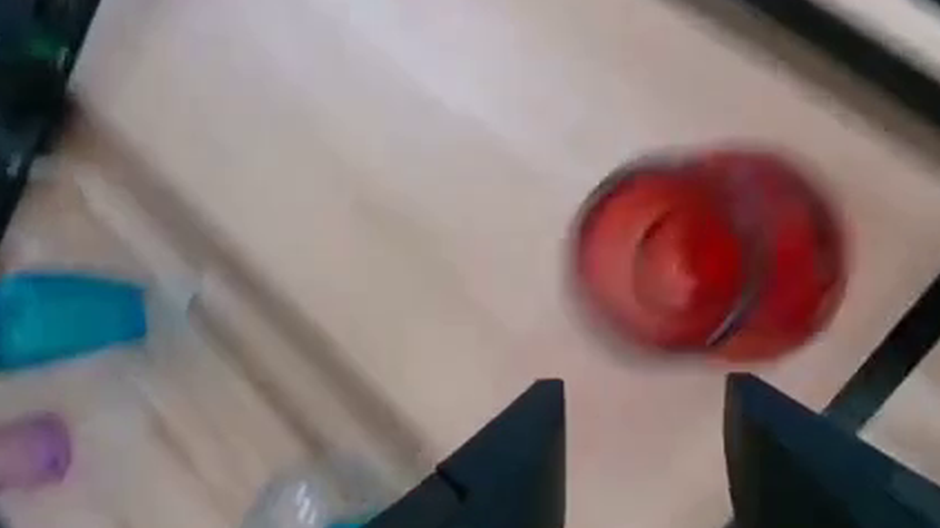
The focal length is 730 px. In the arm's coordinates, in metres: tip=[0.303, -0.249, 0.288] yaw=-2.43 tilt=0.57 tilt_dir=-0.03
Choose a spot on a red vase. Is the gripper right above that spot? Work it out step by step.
Red vase: at (709, 259)
Going straight down, the gripper lands at: (795, 344)
Error right in the image ≈ -0.005 m
Error up in the image ≈ 0.024 m
Image right, in the arm's axes = (cos(yaw), sin(yaw)) = (cos(-2.43), sin(-2.43)) = (-0.757, -0.653)
Image up, in the arm's axes = (-sin(yaw), cos(yaw)) = (0.653, -0.757)
Move = error right × image right + error up × image up = -0.005 × (-0.757, -0.653) + 0.024 × (0.653, -0.757) = (0.019, -0.015) m
New position = tip + move = (0.303, -0.249) + (0.019, -0.015) = (0.322, -0.264) m
Distance to move = √(0.019² + (-0.015)²) = 0.024 m
Lined up (within 0.02 m)? 0.024 ≥ 0.02, so no
